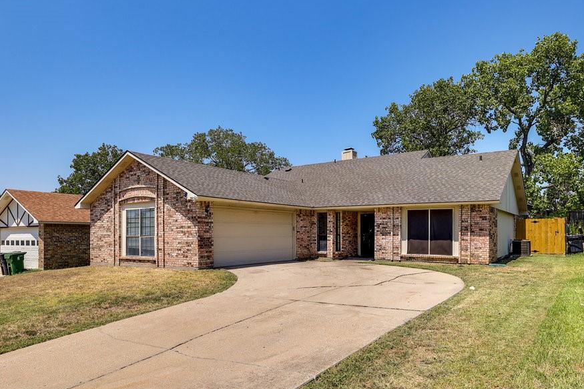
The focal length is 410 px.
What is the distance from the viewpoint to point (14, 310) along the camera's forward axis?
29.3 ft

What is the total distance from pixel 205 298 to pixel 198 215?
5495 mm

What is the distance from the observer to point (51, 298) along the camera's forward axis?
33.1ft

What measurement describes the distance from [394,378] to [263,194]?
14067mm

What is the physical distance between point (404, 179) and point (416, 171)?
1.00 meters

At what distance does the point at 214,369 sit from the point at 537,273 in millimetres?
11598

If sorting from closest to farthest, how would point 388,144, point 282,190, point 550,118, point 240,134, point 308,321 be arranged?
point 308,321
point 282,190
point 550,118
point 388,144
point 240,134

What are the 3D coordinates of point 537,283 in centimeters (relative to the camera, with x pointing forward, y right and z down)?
(1055, 632, 230)

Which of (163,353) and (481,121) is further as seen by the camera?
(481,121)

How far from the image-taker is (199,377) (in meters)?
4.86

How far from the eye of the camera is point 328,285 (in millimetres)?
11147

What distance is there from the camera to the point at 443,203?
52.8 ft

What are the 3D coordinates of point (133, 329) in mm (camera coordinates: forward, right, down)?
(7234, -2751, 2349)

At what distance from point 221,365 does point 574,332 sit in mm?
4894

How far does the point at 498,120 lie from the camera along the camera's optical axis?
36.2 metres

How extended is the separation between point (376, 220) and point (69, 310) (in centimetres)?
1275

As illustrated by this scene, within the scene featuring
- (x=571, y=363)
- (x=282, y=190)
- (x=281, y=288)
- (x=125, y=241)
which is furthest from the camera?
(x=282, y=190)

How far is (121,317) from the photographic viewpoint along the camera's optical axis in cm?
818

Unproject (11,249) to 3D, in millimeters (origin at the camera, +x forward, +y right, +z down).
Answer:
(24923, -16695, 3255)

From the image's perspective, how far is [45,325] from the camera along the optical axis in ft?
25.1

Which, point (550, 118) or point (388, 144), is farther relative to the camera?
point (388, 144)

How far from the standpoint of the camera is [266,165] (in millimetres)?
53399
